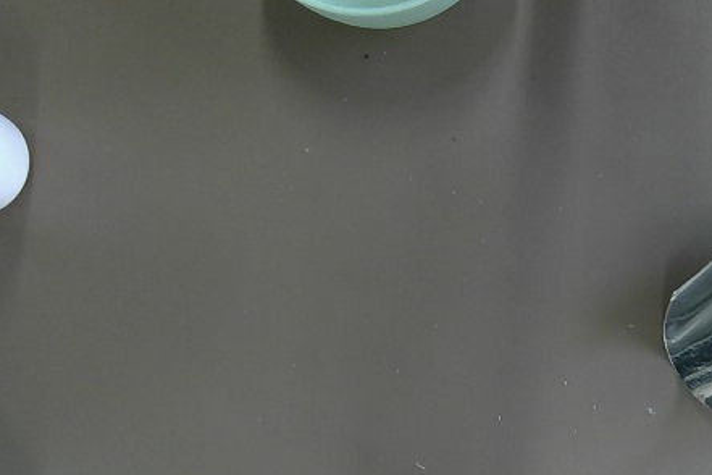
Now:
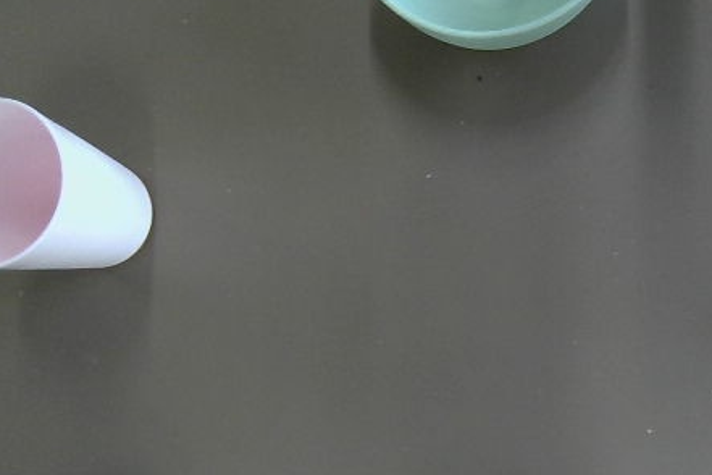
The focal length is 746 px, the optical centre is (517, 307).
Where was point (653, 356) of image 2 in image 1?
[509, 343]
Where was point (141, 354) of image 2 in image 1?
[7, 304]
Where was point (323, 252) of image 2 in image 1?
[196, 216]
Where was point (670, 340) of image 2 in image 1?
[527, 329]
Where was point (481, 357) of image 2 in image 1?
[342, 332]
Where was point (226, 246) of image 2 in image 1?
[101, 202]
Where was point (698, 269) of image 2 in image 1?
[560, 261]
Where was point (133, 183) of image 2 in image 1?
[11, 131]
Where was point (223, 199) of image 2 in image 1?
[102, 156]
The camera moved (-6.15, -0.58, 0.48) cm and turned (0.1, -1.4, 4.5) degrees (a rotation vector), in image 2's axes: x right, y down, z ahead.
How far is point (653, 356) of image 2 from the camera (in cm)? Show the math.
Same point in image 1: (509, 343)
Lens distortion: small
With the camera's turn undone = (509, 343) rotated by (-0.1, 1.4, -4.5) degrees = (530, 344)
Shift in x = 530 - 653 = -123 px
Pixels from centre = 530 - 517 = 13 px
Depth = (focal length * move right - pixels from centre * move ahead) / shift = (746 * (-6.15) - 13 * 0.48) / (-123) = (-4587.9 - 6.24) / (-123) = -4594.14 / (-123) = 37.4 cm
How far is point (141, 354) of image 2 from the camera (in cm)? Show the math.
Same point in image 1: (7, 304)
Lens distortion: small
With the camera's turn undone = (7, 304) rotated by (-0.1, 1.4, -4.5) degrees = (35, 344)
Shift in x = 35 - 141 = -106 px
Pixels from centre = 35 - 517 = -482 px
Depth = (focal length * move right - pixels from centre * move ahead) / shift = (746 * (-6.15) - (-482) * 0.48) / (-106) = (-4587.9 - (-231.36)) / (-106) = -4356.54 / (-106) = 41.1 cm
